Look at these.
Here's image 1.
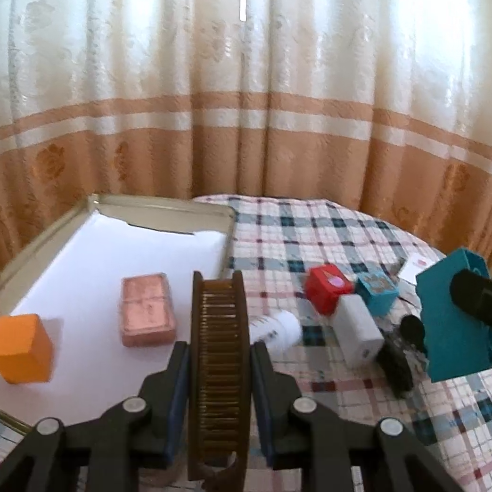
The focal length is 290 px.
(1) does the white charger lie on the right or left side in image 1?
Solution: right
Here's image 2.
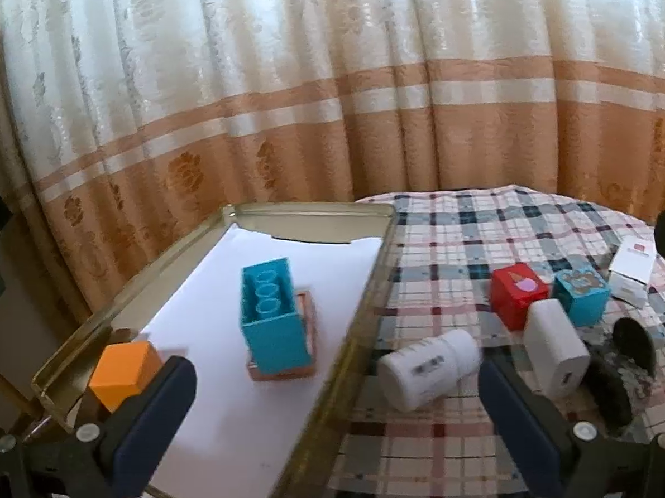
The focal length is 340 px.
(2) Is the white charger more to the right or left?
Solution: right
